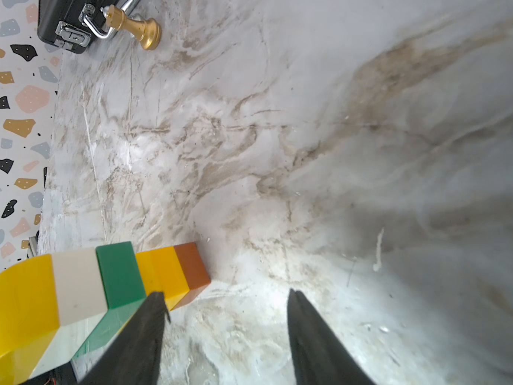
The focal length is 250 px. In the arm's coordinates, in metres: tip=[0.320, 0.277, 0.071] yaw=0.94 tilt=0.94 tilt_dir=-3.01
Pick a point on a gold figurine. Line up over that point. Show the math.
Gold figurine: at (134, 26)
Going straight down, the gripper lands at: (299, 275)
Offset right in the image ≈ -0.144 m
Offset up in the image ≈ 0.190 m
Image right, in the arm's axes = (cos(yaw), sin(yaw)) = (cos(0.94), sin(0.94)) = (0.590, 0.808)
Image up, in the arm's axes = (-sin(yaw), cos(yaw)) = (-0.808, 0.590)
Move = offset right × image right + offset up × image up = -0.144 × (0.590, 0.808) + 0.190 × (-0.808, 0.590) = (-0.238, -0.004) m
New position = tip + move = (0.320, 0.277) + (-0.238, -0.004) = (0.082, 0.273) m
Length of the move = √((-0.238)² + (-0.004)²) = 0.238 m
Lined up already (within 0.02 m)? 0.238 ≥ 0.02, so no
